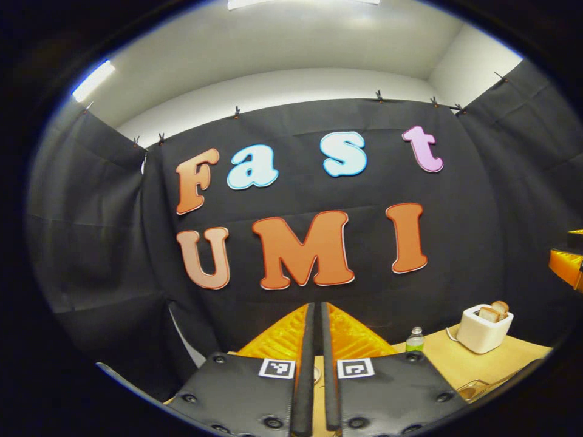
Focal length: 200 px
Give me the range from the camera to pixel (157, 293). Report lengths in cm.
76.9cm
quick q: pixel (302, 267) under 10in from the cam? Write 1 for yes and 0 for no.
0
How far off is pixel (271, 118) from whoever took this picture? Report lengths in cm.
85.4cm
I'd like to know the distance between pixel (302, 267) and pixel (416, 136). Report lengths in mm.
806mm
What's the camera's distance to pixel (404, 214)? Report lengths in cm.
61.3cm
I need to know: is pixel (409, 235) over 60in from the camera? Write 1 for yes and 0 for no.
0
